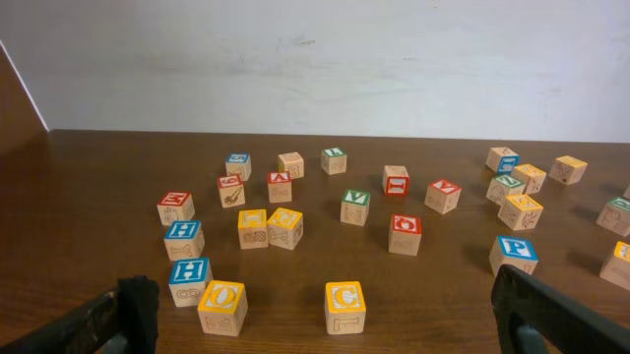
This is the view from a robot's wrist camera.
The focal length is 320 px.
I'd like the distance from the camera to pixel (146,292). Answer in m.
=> 0.087 m
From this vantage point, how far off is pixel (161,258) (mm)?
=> 340 mm
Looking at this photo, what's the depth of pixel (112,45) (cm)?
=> 56.2 cm
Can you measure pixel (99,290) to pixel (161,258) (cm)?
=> 6.0 cm
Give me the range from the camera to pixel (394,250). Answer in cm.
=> 35.1 cm
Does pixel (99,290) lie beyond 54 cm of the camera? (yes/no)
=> No
